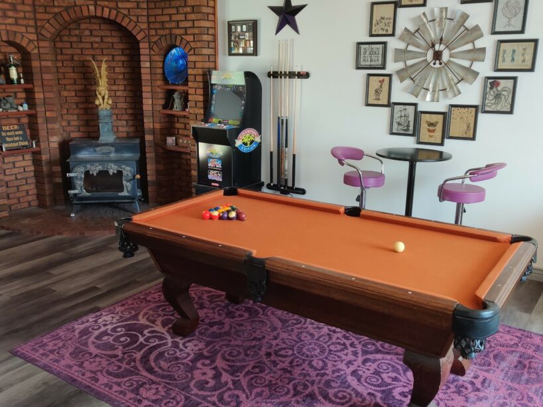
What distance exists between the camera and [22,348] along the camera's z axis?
9.91 ft

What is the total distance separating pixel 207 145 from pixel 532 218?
10.4 feet

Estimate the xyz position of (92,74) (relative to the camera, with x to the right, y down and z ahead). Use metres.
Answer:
(-2.16, -1.56, 6.04)

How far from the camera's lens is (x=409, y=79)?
4610mm

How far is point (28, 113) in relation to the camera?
5622 millimetres

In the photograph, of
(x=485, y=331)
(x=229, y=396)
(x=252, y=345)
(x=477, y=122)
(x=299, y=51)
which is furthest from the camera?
(x=299, y=51)

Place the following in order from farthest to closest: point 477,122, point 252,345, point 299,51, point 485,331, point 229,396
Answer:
point 299,51, point 477,122, point 252,345, point 229,396, point 485,331

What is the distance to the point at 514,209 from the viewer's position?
14.1 feet

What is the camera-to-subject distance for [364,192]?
14.6 feet

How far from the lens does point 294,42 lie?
5225 millimetres

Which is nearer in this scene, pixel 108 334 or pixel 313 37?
pixel 108 334

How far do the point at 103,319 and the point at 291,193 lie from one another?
2675 mm

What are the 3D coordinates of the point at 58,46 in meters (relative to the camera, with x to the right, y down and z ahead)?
(-2.50, -1.83, 5.85)

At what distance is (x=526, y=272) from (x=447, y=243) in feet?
1.28

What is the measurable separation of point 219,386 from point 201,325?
0.70m

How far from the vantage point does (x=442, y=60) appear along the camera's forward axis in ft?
14.5

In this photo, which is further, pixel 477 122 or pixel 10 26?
pixel 10 26

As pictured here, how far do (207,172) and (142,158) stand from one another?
1292mm

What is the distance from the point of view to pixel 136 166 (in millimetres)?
5603

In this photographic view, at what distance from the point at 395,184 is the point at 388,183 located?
0.07m

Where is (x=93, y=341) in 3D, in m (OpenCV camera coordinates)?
(-1.10, 0.85, 3.10)

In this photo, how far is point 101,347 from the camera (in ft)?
9.96

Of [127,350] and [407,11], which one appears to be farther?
[407,11]
